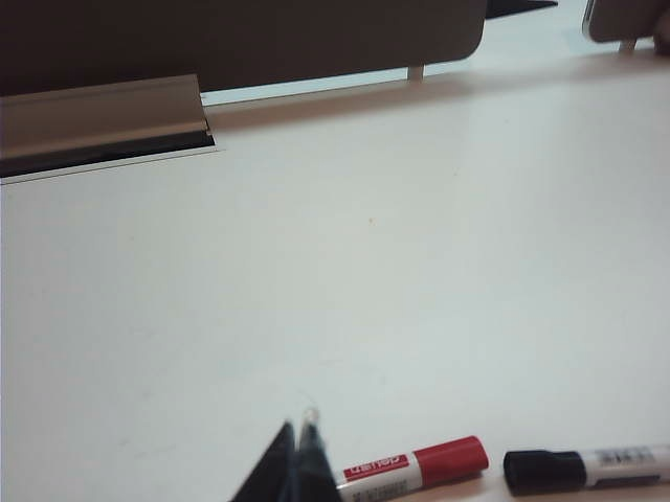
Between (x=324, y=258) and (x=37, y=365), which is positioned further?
(x=324, y=258)

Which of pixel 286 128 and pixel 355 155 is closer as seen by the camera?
pixel 355 155

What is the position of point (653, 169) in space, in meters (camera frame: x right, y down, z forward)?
(0.296, -0.079, 0.456)

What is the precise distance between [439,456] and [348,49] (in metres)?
0.58

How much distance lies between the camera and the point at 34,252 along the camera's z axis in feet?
1.24

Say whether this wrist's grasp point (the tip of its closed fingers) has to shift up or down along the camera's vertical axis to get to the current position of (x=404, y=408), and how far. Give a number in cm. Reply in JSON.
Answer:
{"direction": "down", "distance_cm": 4.3}

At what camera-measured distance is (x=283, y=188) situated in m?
0.45

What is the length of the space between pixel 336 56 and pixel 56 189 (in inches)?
15.37

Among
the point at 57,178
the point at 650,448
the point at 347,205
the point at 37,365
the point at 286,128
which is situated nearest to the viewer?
the point at 650,448

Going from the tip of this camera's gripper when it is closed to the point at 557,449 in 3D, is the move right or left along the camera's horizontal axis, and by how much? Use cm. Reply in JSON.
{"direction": "right", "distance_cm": 10.9}

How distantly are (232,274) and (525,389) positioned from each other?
0.21m

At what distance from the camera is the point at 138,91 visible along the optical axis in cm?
56.6

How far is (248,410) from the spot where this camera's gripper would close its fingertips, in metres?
0.17

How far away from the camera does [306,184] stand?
456 mm

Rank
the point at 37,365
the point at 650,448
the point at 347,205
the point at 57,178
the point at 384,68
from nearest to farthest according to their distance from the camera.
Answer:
the point at 650,448 < the point at 37,365 < the point at 347,205 < the point at 57,178 < the point at 384,68

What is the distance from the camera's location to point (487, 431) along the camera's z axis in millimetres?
234

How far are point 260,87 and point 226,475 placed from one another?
58.9cm

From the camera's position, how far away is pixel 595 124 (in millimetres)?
549

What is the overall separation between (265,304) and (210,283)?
0.160 feet

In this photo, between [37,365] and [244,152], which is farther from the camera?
[244,152]

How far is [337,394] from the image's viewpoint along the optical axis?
25.5 centimetres

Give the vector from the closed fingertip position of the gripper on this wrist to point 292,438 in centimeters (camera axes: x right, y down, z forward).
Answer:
(-1.6, 5.5, 14.2)

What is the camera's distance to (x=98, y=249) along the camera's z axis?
14.89 inches

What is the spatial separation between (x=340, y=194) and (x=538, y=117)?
0.29 m

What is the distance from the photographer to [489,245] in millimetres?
363

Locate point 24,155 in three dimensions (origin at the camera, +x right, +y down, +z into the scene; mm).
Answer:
(-360, -110, 538)

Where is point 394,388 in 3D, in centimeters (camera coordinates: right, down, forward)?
(2.7, 7.4, 25.7)
